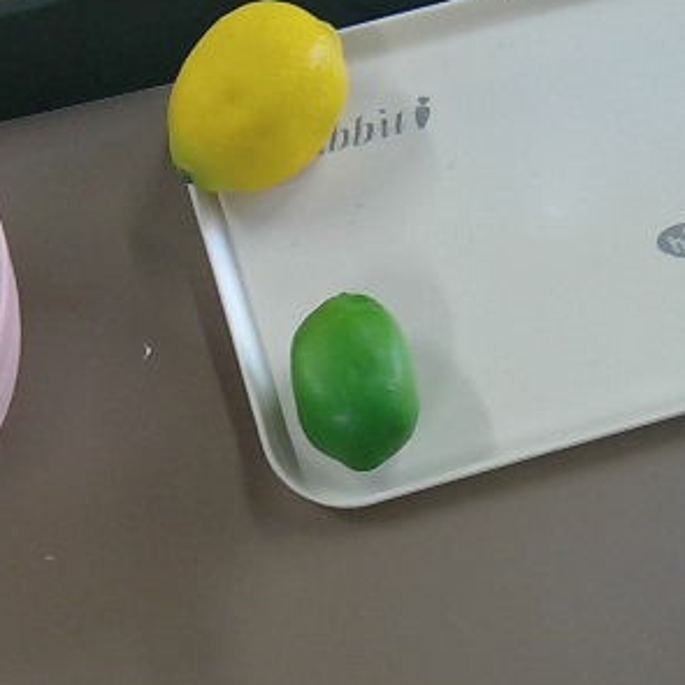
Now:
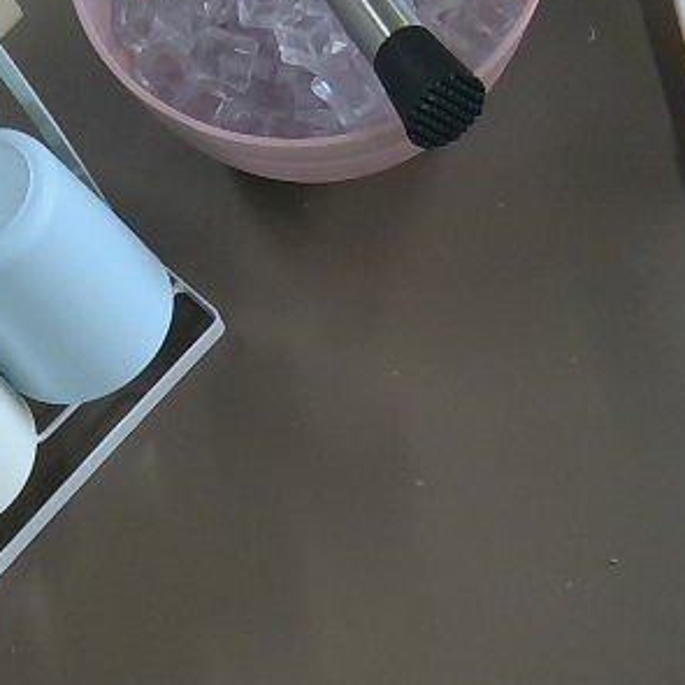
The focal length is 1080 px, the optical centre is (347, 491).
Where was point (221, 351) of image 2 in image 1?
out of view
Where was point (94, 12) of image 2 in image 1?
out of view
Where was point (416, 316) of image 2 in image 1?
out of view
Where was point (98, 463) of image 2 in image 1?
out of view
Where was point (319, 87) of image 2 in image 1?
out of view
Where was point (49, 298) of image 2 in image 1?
out of view
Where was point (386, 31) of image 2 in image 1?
out of view
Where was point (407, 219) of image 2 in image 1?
out of view
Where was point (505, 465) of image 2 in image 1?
out of view
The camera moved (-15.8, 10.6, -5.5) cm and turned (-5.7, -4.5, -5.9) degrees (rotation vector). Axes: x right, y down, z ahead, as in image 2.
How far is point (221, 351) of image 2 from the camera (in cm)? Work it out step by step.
In image 1: out of view, so can't triangulate
Depth by eye ≈ 50.0 cm
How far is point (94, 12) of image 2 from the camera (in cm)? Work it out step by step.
In image 1: out of view, so can't triangulate
Depth by eye ≈ 44.4 cm
